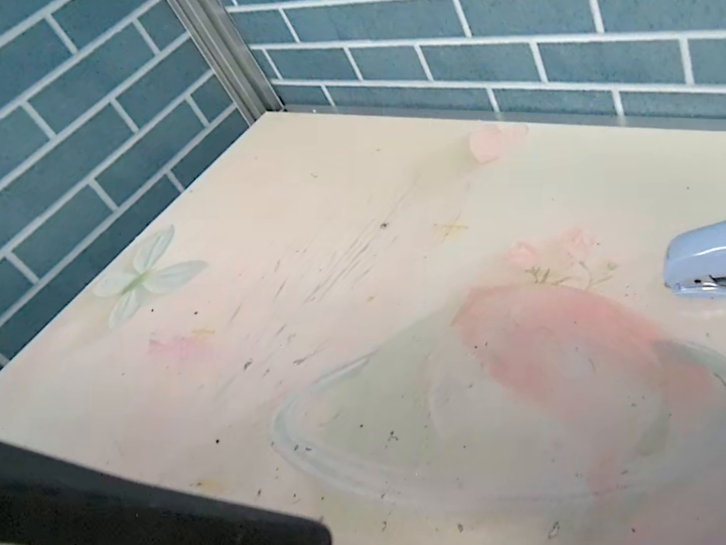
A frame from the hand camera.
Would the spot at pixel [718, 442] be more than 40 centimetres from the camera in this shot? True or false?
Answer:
false
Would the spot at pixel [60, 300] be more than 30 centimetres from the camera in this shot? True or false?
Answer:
true
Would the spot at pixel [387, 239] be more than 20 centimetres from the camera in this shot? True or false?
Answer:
true
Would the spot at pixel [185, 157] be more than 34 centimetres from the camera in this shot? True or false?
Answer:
true
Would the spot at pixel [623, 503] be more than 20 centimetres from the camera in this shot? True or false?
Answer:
true
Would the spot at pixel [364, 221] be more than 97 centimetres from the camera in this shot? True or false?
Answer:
false
